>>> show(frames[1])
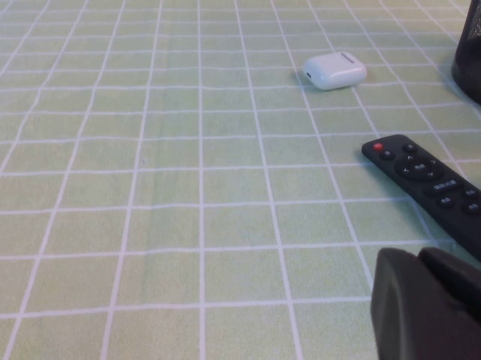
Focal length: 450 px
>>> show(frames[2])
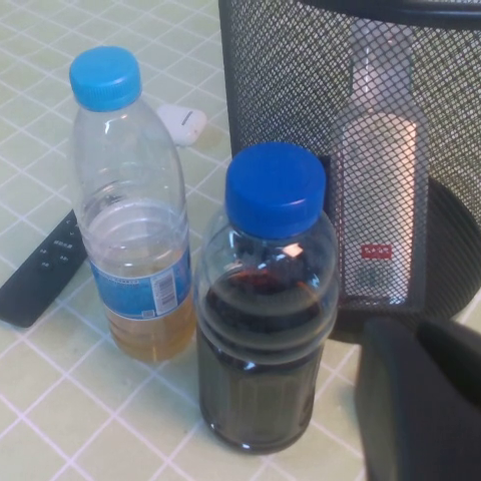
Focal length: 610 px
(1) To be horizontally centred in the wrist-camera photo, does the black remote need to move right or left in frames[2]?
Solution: right
